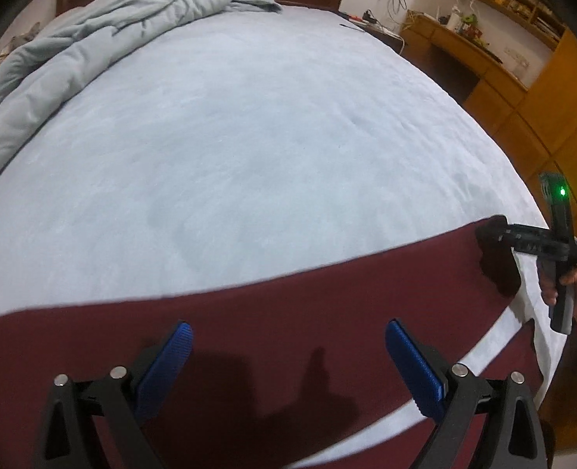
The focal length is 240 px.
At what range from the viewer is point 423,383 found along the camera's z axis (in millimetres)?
69

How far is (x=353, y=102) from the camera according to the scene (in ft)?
1.300

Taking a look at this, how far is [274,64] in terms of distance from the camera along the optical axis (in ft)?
1.425

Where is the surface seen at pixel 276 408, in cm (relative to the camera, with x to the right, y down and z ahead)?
(-0.9, 13.5, 14.9)

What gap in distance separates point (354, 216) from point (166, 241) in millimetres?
202

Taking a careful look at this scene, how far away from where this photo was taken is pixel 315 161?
29.6 cm

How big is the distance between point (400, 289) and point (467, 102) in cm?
169.9

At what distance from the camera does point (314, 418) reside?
148mm

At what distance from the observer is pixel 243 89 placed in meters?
0.364

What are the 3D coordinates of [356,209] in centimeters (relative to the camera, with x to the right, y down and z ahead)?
(7.9, -2.9, 26.7)

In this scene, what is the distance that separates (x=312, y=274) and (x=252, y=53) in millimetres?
549

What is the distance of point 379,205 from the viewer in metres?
0.277

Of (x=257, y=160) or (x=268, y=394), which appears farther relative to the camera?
(x=257, y=160)

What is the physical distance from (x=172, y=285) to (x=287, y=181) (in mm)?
169

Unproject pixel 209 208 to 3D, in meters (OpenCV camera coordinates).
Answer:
(-0.082, -0.028, 0.240)

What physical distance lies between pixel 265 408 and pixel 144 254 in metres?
0.177

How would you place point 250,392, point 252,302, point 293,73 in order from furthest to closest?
1. point 293,73
2. point 252,302
3. point 250,392

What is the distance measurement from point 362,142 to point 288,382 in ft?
1.086

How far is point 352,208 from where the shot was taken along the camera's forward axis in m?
0.267

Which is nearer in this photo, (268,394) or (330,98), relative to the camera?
(268,394)

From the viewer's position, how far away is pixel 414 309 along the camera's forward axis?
0.209 metres

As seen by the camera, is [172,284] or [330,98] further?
[330,98]

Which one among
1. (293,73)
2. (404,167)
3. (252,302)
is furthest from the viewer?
(293,73)
